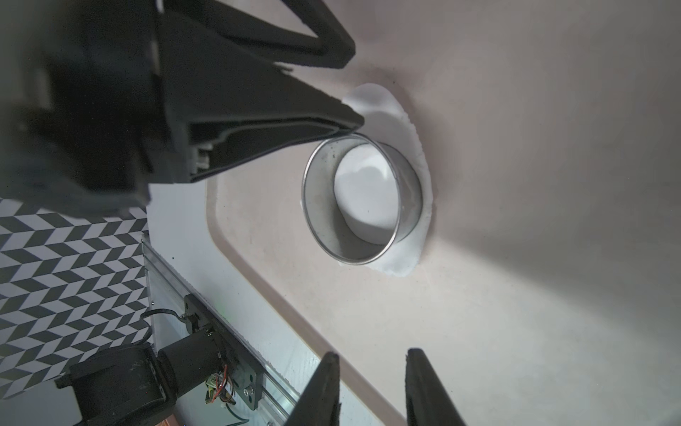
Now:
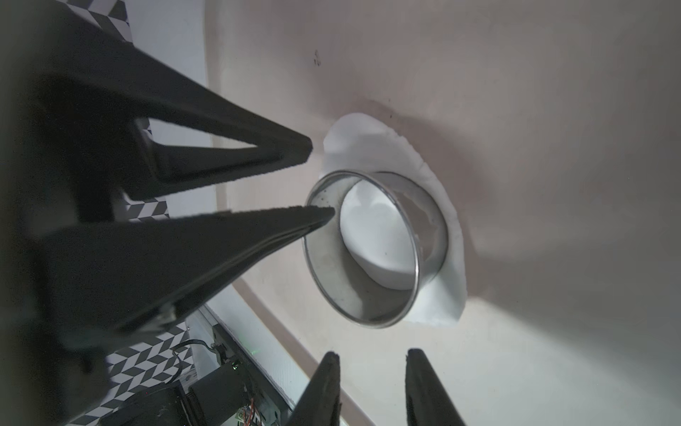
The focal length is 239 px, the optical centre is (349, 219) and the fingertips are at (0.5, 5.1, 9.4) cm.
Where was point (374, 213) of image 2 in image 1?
[366, 176]
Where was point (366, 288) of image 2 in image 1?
[344, 234]
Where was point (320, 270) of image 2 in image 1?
[310, 205]
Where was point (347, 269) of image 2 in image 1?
[332, 213]
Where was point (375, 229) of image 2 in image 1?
[364, 189]
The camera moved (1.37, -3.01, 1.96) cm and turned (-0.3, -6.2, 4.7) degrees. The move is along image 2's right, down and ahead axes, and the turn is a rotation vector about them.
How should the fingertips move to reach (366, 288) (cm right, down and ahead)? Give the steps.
Match in image 1: (344, 234)
Lens distortion: small
With the camera's turn undone = (344, 234) rotated by (0.3, 6.2, -4.7) degrees = (371, 232)
Parallax in y = 232 - 288 = -56 px
Pixels from centre = 232 - 219 = 13 px
Depth = (focal length × move down - pixels from centre × move ahead) / parallax = (239 × (-3.01) - 13 × 1.96) / (-56) = (-719.39 - 25.48) / (-56) = -744.87 / (-56) = 13.3 cm
Right of the camera ≈ 0.9 cm
Down from the camera ≈ 3.6 cm
From the fingertips = (right, down, depth) - fingertips = (0.9, 3.6, 13.3) - (0.5, 5.1, 9.4) = (0.4, -1.5, 3.9) cm
Would closing now pinch that exact spot? no
